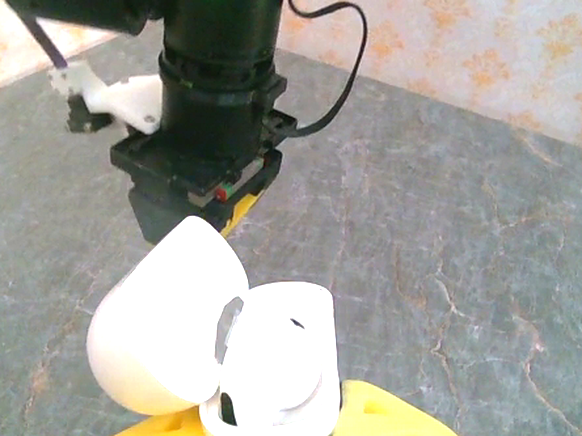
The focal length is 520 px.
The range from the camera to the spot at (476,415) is 347 millimeters.
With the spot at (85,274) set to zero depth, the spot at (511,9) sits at 235 millimeters.
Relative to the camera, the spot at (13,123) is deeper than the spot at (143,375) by 478 millimeters.
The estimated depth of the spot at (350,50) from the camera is 759 millimeters.
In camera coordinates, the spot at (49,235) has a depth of 427 millimeters.
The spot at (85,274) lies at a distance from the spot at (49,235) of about 60 millimeters.
